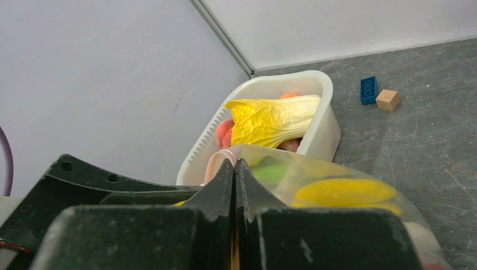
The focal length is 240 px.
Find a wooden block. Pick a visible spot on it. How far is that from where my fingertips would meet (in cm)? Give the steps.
Where the fingertips would meet: at (234, 163), depth ≈ 15.0 cm
Wooden block: at (388, 99), depth ≈ 47.7 cm
Forward = object depth − fingertip depth = 47.7 − 15.0 = 32.7 cm
Right of the fingertips ≈ 30.0 cm
Down from the fingertips ≈ -8.8 cm
Straight-line distance = √(forward² + right² + down²) = √(32.7² + 30.0² + (-8.8)²) = 45.2 cm
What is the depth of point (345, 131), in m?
0.527
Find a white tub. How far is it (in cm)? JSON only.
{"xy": [305, 82], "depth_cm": 50.4}
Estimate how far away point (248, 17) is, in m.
0.779
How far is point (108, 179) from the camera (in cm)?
17.5
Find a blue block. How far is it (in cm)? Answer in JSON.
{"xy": [370, 90], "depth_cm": 52.8}
